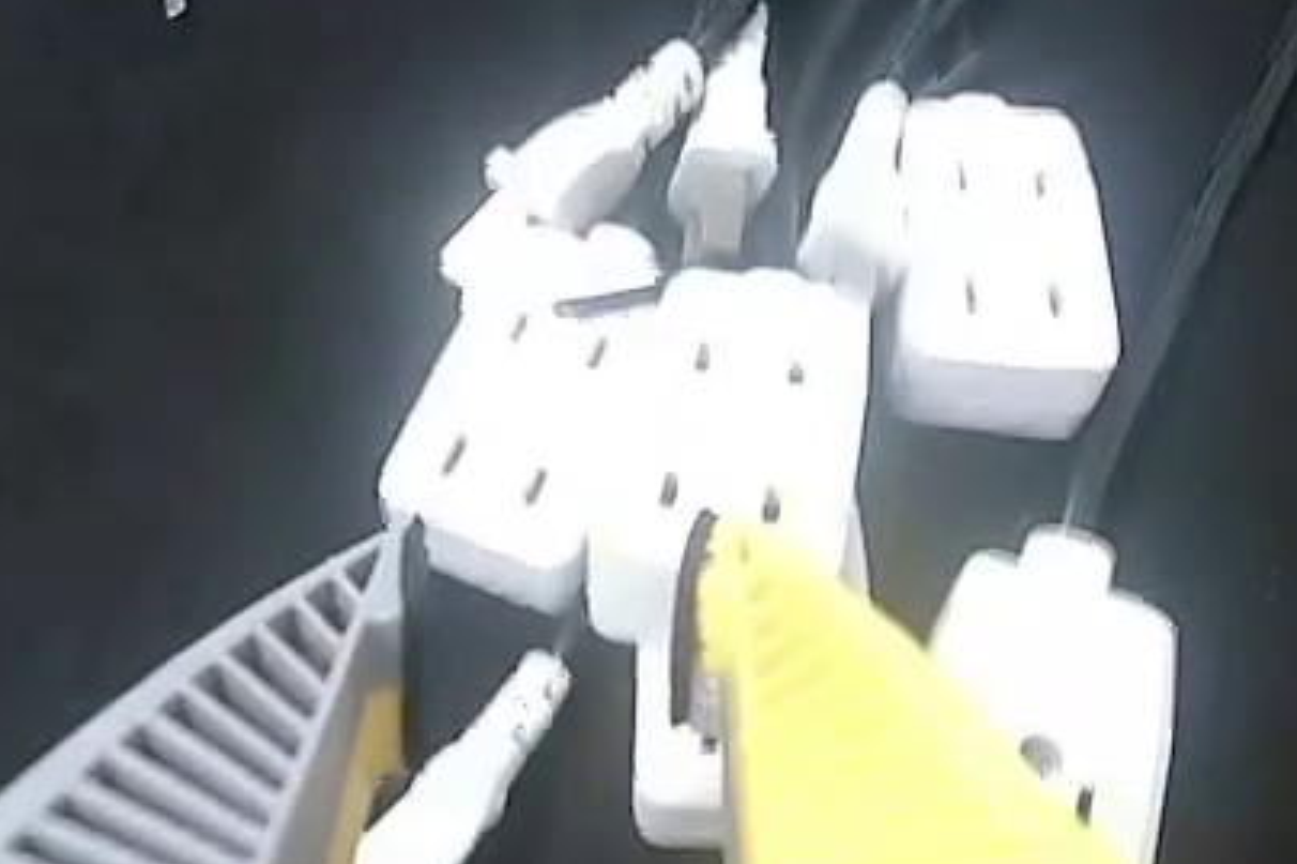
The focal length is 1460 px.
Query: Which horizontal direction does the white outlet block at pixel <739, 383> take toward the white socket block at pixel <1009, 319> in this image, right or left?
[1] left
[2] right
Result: [2] right
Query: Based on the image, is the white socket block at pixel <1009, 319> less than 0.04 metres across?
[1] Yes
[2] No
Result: [1] Yes
